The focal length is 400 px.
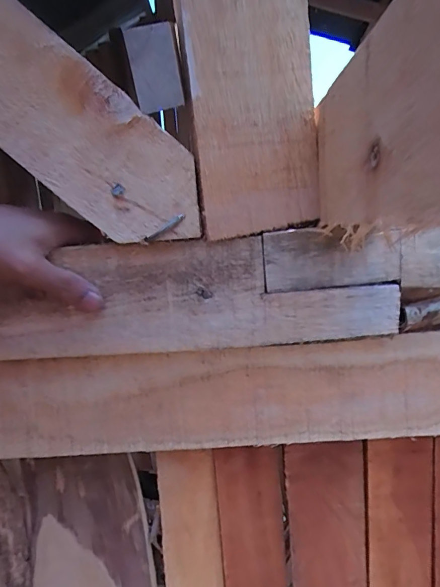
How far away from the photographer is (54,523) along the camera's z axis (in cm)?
37.8

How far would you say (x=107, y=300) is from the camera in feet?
1.001

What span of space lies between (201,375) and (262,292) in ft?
0.291

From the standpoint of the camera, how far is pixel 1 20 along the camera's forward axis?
25.4 centimetres

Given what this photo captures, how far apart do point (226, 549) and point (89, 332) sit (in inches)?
9.85

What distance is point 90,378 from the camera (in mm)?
338

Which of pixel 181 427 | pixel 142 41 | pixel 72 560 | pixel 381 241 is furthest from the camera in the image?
pixel 72 560

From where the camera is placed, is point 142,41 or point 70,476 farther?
point 70,476

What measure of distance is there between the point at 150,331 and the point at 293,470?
0.181m

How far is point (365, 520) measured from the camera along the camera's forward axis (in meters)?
0.364

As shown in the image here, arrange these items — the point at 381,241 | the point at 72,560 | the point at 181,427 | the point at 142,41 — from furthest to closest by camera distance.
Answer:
the point at 72,560
the point at 181,427
the point at 381,241
the point at 142,41

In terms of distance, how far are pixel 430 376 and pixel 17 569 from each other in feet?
1.364

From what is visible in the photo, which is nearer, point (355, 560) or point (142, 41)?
point (142, 41)

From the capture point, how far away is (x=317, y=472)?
1.172 ft

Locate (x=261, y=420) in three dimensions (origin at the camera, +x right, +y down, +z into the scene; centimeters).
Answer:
(3.4, 10.7, 33.8)

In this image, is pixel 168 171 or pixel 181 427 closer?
pixel 168 171

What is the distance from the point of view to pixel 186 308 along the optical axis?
308 mm

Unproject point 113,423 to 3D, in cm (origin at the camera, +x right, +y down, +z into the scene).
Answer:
(-9.0, 11.0, 34.1)

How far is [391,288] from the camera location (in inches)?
11.83

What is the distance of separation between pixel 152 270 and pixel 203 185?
0.240ft

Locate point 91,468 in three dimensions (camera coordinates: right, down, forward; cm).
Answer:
(-12.2, 16.5, 38.1)

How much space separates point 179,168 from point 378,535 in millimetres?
362

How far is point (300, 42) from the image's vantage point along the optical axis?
27.7cm
